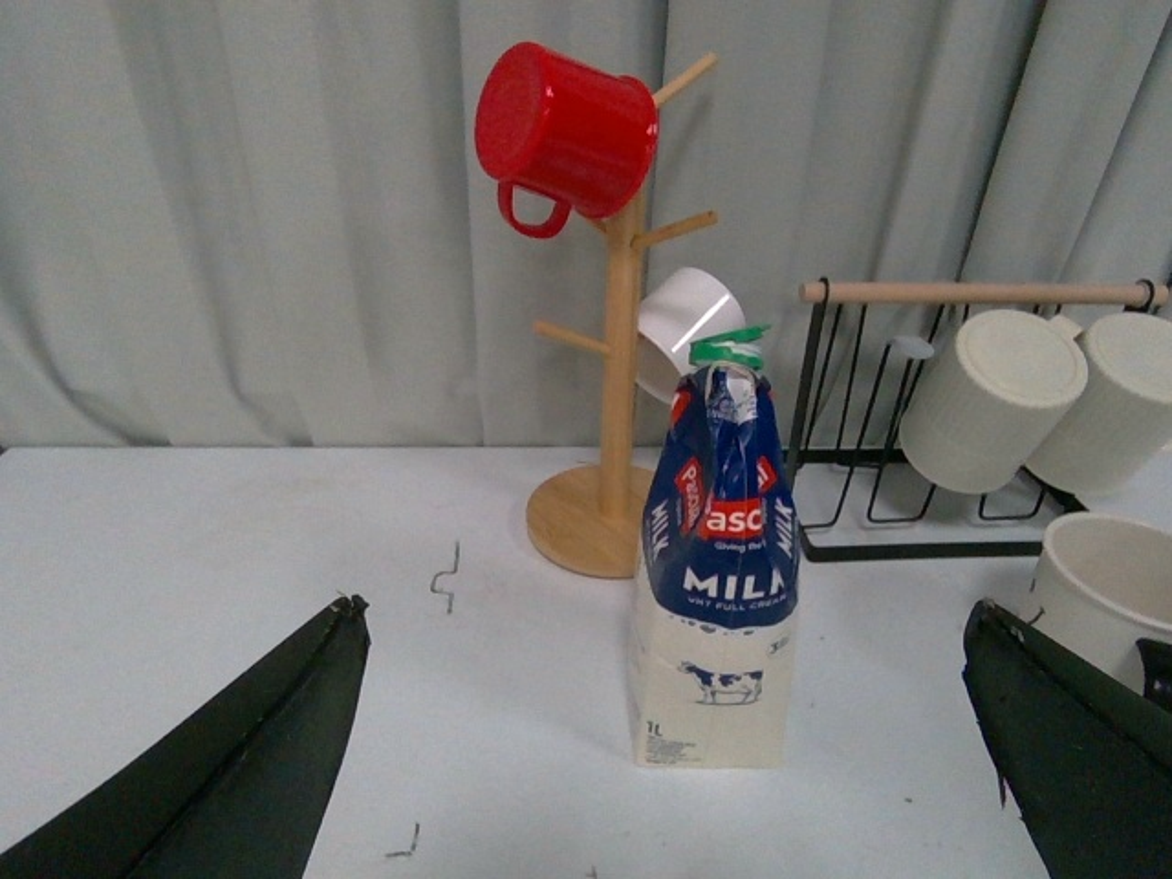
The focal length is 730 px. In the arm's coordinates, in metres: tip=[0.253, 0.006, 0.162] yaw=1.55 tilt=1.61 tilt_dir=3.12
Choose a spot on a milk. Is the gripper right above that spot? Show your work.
Milk: at (720, 568)
Going straight down, the gripper lands: below the image
Offset right in the image ≈ 0.048 m
Offset up in the image ≈ 0.150 m
Image right, in the arm's axes = (cos(yaw), sin(yaw)) = (cos(1.55), sin(1.55)) = (0.021, 1.000)
Image up, in the arm's axes = (-sin(yaw), cos(yaw)) = (-1.000, 0.021)
Move = offset right * image right + offset up * image up = 0.048 * (0.021, 1.000) + 0.150 * (-1.000, 0.021) = (-0.149, 0.051) m
Target = tip + move = (0.253, 0.006) + (-0.149, 0.051) = (0.104, 0.057) m
Distance to move = sqrt((-0.149)^2 + 0.051^2) = 0.157 m
Lined up (within 0.02 m)? 0.157 >= 0.02, so no
